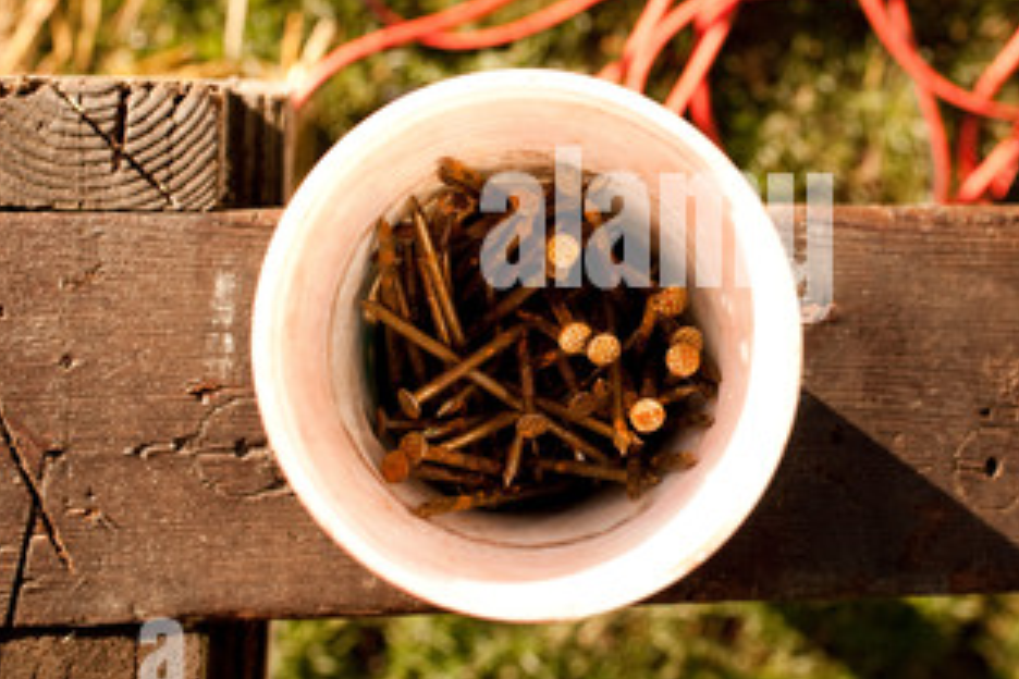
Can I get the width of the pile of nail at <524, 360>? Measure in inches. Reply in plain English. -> The true width of the pile of nail at <524, 360> is 3.4 inches.
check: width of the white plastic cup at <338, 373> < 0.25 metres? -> Yep.
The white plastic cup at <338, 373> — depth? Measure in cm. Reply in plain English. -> The white plastic cup at <338, 373> has a depth from the camera of 32.7 centimetres.
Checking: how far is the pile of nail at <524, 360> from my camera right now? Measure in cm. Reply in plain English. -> From the viewpoint of this photo, the pile of nail at <524, 360> is 34.7 centimetres away.
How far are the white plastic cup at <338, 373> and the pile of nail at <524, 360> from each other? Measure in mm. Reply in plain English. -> The white plastic cup at <338, 373> and the pile of nail at <524, 360> are 43 millimetres apart.
